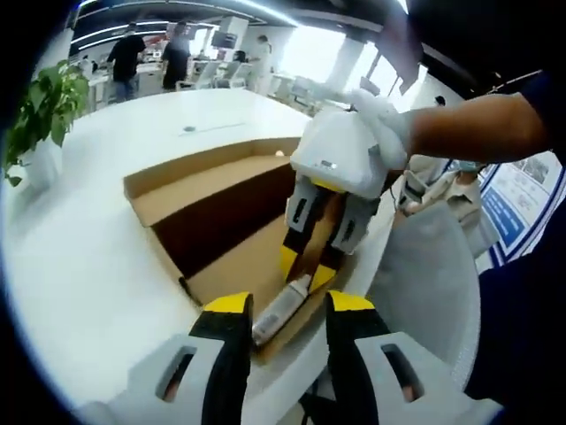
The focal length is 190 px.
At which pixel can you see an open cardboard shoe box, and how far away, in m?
[228,262], 0.236 m

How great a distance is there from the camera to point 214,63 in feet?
5.872

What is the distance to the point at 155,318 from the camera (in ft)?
0.482

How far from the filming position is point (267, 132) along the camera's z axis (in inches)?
23.33

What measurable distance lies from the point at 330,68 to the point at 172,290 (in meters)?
5.276

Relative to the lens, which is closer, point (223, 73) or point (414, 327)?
point (414, 327)

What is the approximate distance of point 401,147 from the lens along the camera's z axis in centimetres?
9.0

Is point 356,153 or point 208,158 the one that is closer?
point 356,153

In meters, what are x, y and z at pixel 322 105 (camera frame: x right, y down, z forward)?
(0.471, -1.532, 2.388)

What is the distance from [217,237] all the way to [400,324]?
0.295 metres

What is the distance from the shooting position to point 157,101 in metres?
0.588

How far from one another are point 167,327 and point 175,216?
130mm

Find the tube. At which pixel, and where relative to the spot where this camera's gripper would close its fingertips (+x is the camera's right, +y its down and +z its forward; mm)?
(279, 312), offset (-9, 58, 56)

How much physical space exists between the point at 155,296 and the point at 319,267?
20.1 centimetres

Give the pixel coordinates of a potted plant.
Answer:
(40, 110)

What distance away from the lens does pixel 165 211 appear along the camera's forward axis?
0.161m

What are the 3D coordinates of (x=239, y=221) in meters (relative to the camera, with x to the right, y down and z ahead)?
(-0.074, 0.015, 0.265)

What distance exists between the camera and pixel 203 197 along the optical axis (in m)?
0.185

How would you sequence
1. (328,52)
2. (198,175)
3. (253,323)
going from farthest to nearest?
(328,52), (198,175), (253,323)

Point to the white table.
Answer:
(97, 266)

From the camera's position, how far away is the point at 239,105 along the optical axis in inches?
29.54
